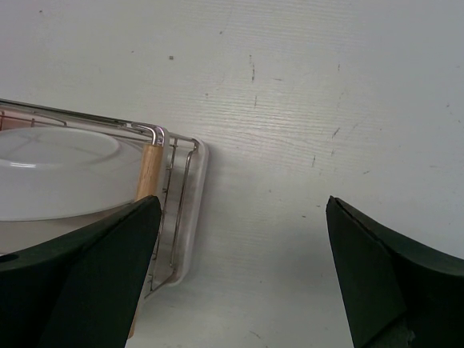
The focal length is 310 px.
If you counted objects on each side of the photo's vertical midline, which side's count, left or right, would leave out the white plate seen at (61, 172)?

Right.

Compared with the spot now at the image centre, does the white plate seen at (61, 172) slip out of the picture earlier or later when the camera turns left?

Later.

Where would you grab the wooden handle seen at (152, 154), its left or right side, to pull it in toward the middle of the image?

Right.

